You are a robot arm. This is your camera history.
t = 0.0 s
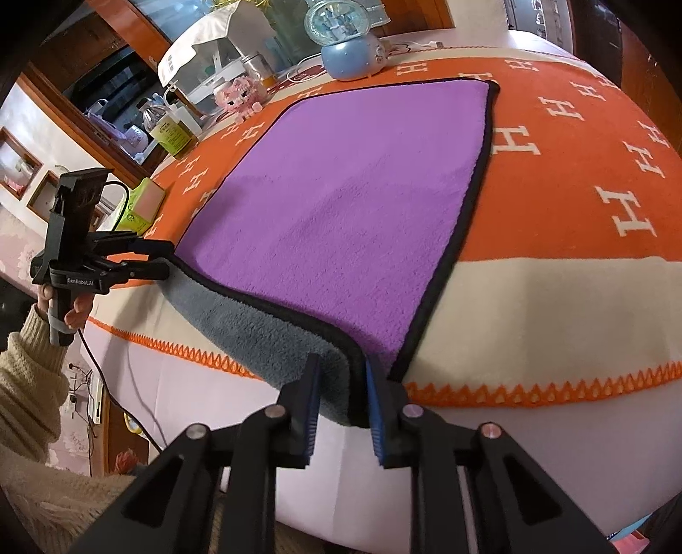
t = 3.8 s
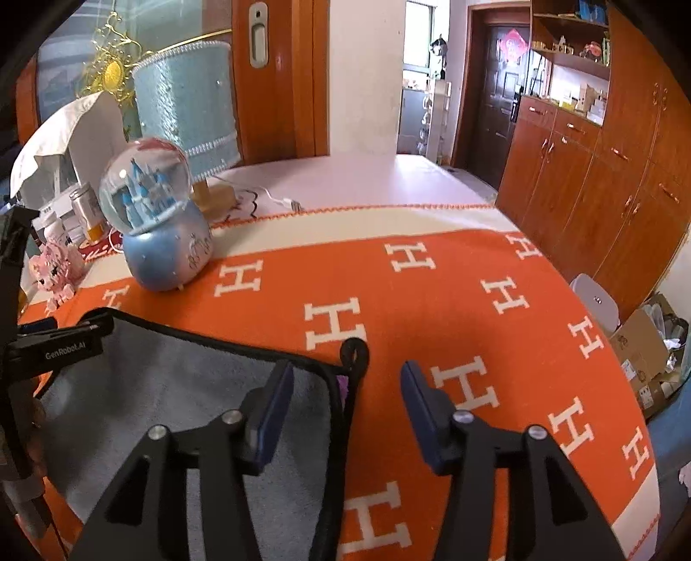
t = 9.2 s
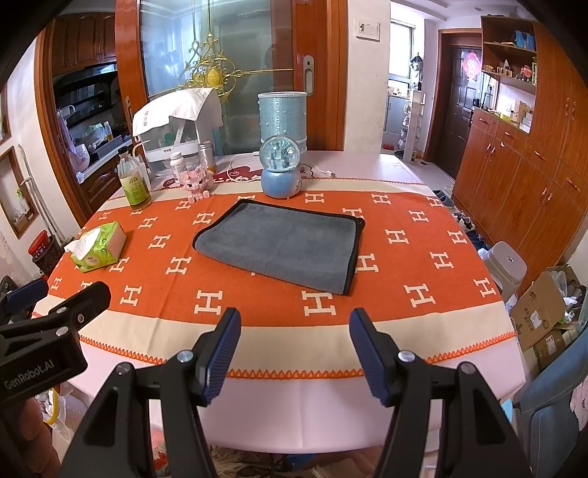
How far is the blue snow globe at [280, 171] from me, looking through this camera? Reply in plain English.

In this image, the depth of the blue snow globe at [280, 171] is roughly 0.496 metres.

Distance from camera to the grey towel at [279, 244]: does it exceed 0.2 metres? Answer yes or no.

yes

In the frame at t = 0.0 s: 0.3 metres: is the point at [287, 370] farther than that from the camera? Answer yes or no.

no

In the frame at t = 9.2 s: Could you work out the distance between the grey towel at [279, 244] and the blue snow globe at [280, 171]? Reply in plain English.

The grey towel at [279, 244] and the blue snow globe at [280, 171] are 0.193 metres apart.

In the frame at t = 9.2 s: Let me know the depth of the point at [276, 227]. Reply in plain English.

From where the picture was taken, the point at [276, 227] is about 0.448 metres away.

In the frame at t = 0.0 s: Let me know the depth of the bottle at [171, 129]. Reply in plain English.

From where the picture was taken, the bottle at [171, 129] is about 0.399 metres away.

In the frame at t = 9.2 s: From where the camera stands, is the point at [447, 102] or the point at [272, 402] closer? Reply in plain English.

Of the point at [447, 102] and the point at [272, 402], the camera is closer to the point at [272, 402].

